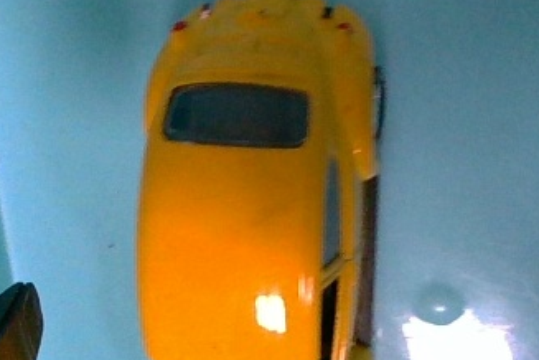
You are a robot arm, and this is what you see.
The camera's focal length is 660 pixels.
Can you tell me the distance from the gripper's fingers to the toy, in cm? Answer: 1.1 cm
